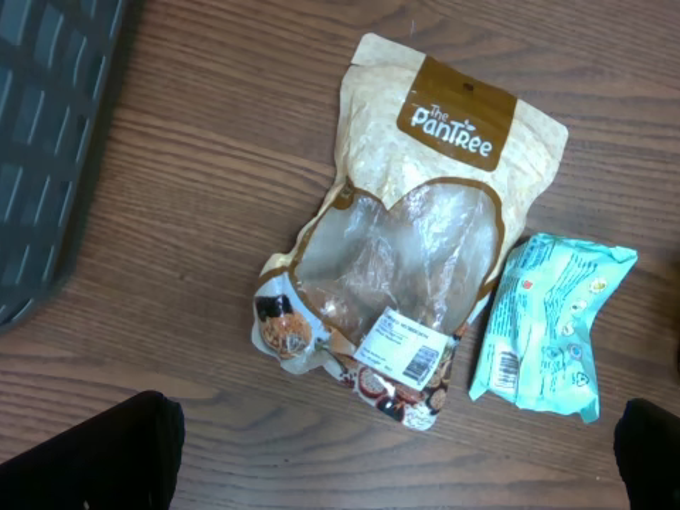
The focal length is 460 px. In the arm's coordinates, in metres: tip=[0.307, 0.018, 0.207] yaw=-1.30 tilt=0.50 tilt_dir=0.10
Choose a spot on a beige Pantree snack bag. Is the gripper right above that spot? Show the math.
Beige Pantree snack bag: pixel (370, 298)
Going straight down, the gripper lands at: (364, 323)
Error right in the picture ≈ 0.003 m
Error up in the picture ≈ 0.015 m
Picture right, in the arm's axes = (cos(yaw), sin(yaw)) = (cos(-1.30), sin(-1.30)) = (0.267, -0.964)
Picture up, in the arm's axes = (-sin(yaw), cos(yaw)) = (0.964, 0.267)
Move = error right * picture right + error up * picture up = 0.003 * (0.267, -0.964) + 0.015 * (0.964, 0.267) = (0.015, 0.001) m
New position = tip + move = (0.307, 0.018) + (0.015, 0.001) = (0.322, 0.019) m
Length of the move = sqrt(0.015^2 + 0.001^2) = 0.015 m
Lined up (within 0.02 m)? 0.015 < 0.02, so yes
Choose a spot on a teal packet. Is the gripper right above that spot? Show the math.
Teal packet: pixel (565, 274)
Going straight down, the gripper lands at: (364, 323)
Error right in the picture ≈ 0.124 m
Error up in the picture ≈ 0.031 m
Picture right, in the arm's axes = (cos(yaw), sin(yaw)) = (cos(-1.30), sin(-1.30)) = (0.267, -0.964)
Picture up, in the arm's axes = (-sin(yaw), cos(yaw)) = (0.964, 0.267)
Move = error right * picture right + error up * picture up = 0.124 * (0.267, -0.964) + 0.031 * (0.964, 0.267) = (0.063, -0.111) m
New position = tip + move = (0.307, 0.018) + (0.063, -0.111) = (0.370, -0.093) m
Length of the move = sqrt(0.063^2 + (-0.111)^2) = 0.128 m
Lined up (within 0.02 m)? 0.128 >= 0.02, so no
